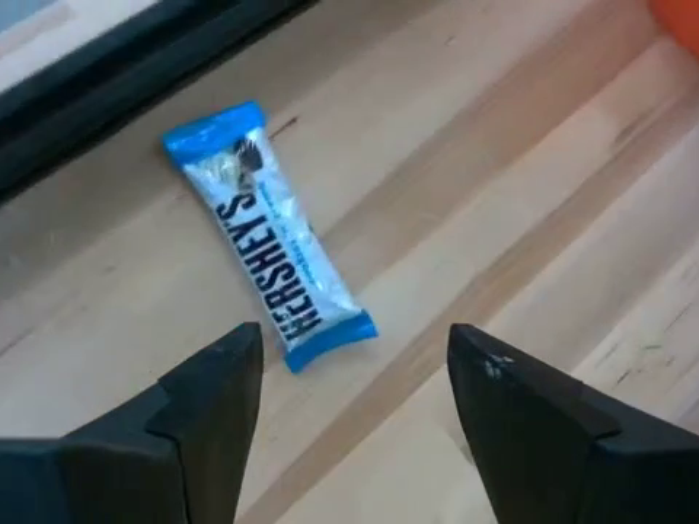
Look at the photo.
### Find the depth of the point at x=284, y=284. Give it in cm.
15.4

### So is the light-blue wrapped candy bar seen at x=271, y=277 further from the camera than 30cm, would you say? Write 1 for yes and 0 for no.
0

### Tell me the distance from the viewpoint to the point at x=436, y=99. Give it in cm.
19.1

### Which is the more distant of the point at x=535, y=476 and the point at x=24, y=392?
point at x=24, y=392

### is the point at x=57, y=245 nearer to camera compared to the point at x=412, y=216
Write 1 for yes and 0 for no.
1

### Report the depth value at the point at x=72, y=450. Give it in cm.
3.4

